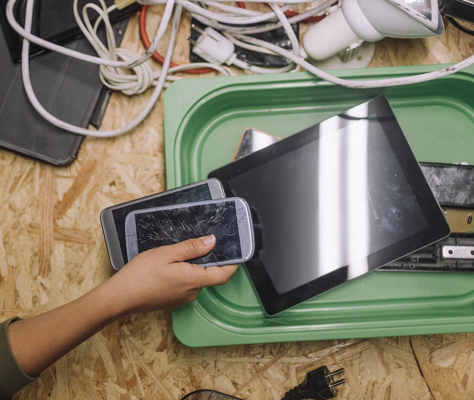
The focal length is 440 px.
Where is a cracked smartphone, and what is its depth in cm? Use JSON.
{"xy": [194, 226], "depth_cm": 48.8}
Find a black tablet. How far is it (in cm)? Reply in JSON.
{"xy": [332, 204], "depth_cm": 52.6}
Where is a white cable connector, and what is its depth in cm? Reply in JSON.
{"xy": [213, 46], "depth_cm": 56.1}
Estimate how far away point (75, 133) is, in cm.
56.7
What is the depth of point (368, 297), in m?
0.548
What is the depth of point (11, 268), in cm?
56.6
